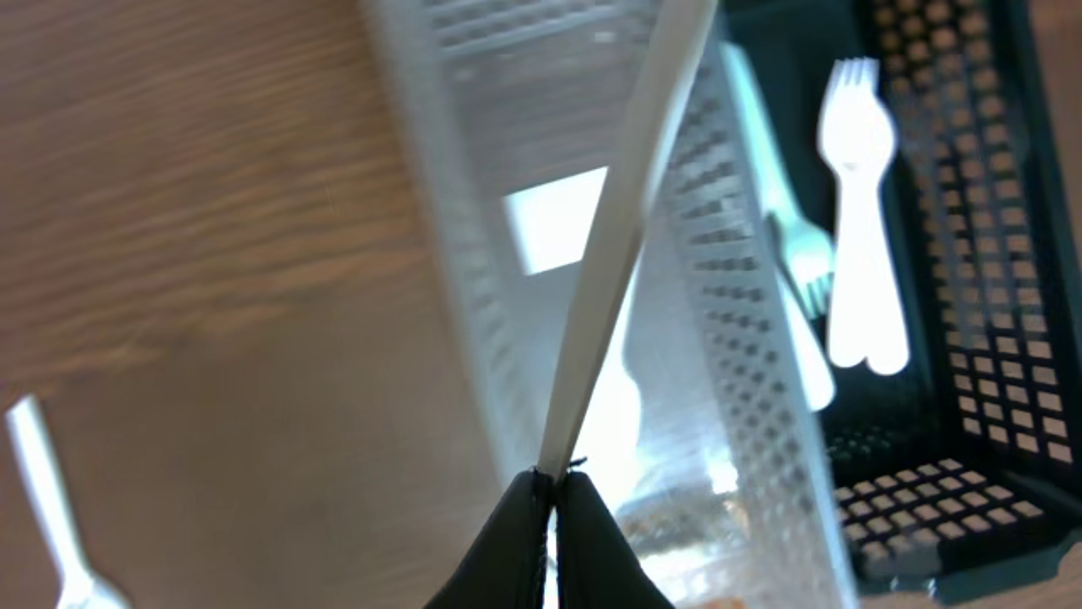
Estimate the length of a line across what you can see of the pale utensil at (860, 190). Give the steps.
Real size ≈ 16.7 cm
Edge pixels: (855, 59), (869, 367)
Apparent size = sqrt((869 - 855)^2 + (367 - 59)^2) = 308 px
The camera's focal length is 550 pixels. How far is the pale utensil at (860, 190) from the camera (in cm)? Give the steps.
Distance from the camera = focal length * real size / apparent size = 550 * 16.7 / 308 = 29.8 cm
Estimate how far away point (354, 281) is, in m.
0.303
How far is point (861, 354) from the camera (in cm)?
30.2
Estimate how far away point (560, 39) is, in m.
0.296
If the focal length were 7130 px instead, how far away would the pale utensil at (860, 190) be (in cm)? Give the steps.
Distance from the camera = focal length * real size / apparent size = 7130 * 16.7 / 308 = 386.6 cm
